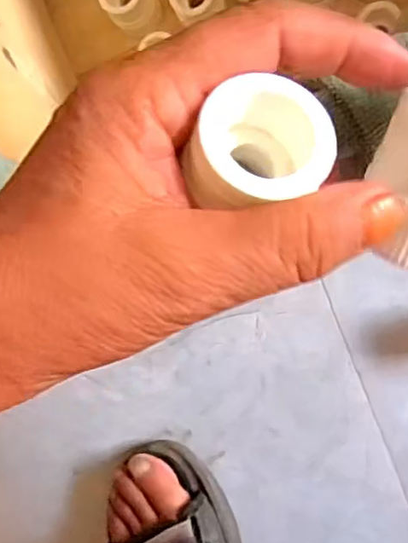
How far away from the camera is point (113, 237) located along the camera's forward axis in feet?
0.436

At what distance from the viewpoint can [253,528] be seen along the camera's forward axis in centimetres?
49.2

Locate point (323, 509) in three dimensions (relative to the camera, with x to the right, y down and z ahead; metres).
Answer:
(0.093, 0.186, 0.481)

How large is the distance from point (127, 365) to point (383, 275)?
0.723 feet

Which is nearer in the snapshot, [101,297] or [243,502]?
[101,297]

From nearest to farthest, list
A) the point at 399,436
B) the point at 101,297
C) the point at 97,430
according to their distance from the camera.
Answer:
the point at 101,297
the point at 399,436
the point at 97,430

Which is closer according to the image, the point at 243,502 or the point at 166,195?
the point at 166,195

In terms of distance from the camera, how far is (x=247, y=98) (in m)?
0.148

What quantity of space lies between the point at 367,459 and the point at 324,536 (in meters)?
0.071

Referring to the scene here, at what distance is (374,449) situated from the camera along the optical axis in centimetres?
47.1

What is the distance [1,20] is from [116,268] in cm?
35.0

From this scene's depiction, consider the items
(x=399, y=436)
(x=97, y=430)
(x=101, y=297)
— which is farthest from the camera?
(x=97, y=430)

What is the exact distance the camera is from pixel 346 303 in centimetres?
47.1

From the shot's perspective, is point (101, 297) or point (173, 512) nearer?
point (101, 297)

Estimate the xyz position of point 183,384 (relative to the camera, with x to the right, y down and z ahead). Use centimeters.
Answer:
(-1.6, 9.3, 50.5)

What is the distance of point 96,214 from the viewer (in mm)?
133

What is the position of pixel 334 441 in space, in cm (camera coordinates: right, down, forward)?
(10.1, 13.3, 47.6)

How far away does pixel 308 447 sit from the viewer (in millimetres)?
481

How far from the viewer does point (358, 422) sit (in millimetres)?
473

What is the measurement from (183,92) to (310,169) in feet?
0.116

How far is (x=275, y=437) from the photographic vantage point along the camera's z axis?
19.13 inches

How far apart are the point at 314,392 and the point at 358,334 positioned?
5.7 centimetres
